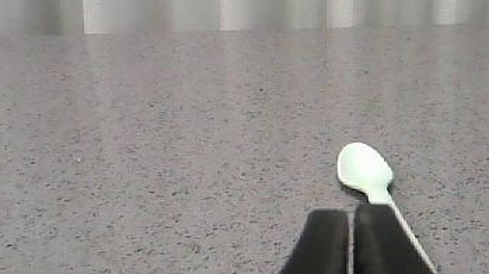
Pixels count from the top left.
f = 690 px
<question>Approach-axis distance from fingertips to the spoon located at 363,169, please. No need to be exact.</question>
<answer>26 cm</answer>
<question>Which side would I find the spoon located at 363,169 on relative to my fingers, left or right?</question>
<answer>right</answer>
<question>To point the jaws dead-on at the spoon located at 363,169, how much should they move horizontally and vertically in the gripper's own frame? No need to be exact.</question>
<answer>right by 1 cm, then down by 13 cm</answer>
